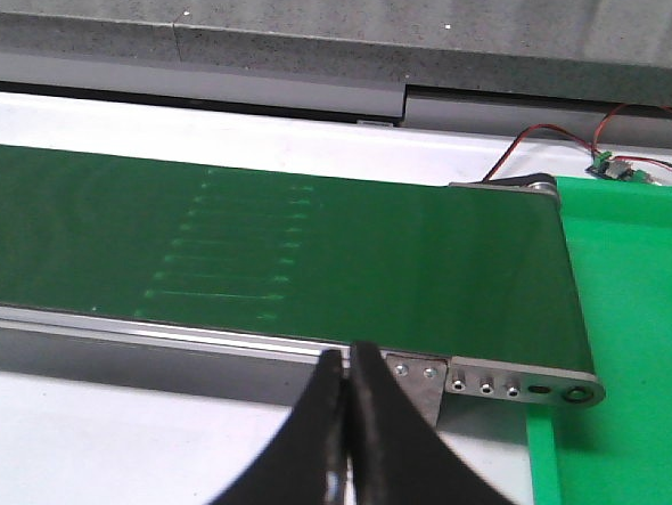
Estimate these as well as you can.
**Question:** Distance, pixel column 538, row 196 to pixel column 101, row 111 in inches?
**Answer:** Roughly 17.0 inches

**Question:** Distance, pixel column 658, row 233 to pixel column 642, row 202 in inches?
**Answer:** Roughly 1.1 inches

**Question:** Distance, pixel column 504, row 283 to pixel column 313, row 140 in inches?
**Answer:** Roughly 10.4 inches

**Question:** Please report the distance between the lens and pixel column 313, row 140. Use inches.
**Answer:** Roughly 20.8 inches

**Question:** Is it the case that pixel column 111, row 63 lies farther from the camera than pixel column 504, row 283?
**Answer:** Yes

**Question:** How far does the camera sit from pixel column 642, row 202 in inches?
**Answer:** Roughly 17.0 inches

